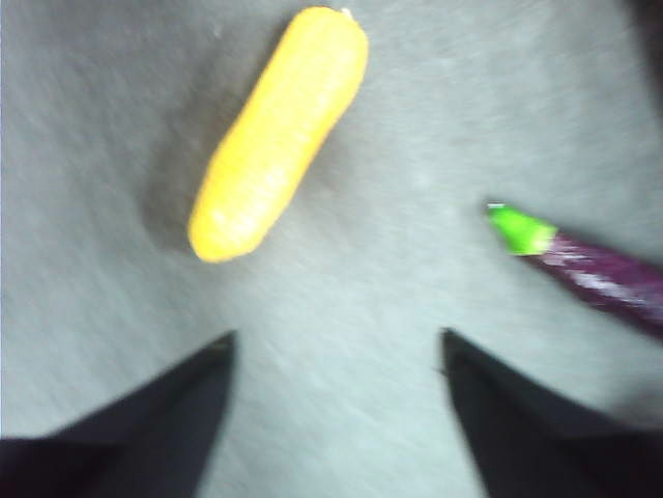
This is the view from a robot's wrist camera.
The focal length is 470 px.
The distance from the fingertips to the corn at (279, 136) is 11.5 centimeters.
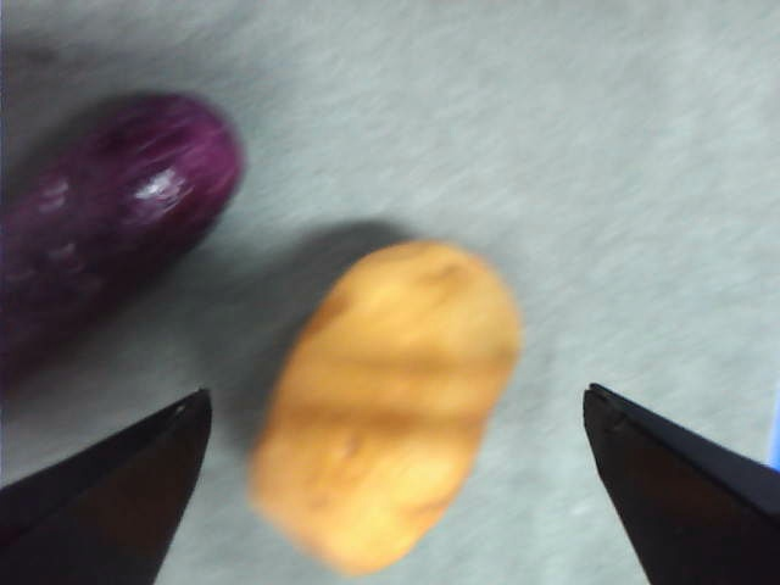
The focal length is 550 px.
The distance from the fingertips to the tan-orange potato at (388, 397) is 0.3 centimeters.
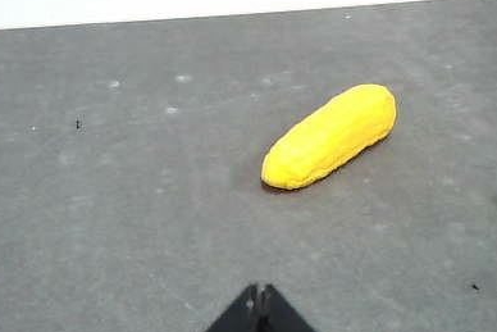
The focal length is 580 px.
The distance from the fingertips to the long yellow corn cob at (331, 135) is 26.2 centimeters.
